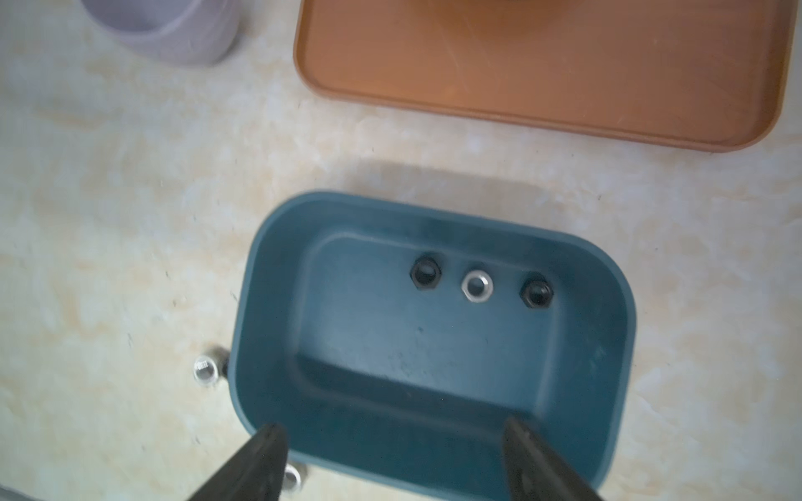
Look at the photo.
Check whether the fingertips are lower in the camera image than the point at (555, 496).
No.
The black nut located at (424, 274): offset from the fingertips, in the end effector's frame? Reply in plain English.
Move the gripper 22mm right, 22mm down and 145mm forward.
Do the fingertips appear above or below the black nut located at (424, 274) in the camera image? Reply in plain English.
In the camera image, the fingertips are below the black nut located at (424, 274).
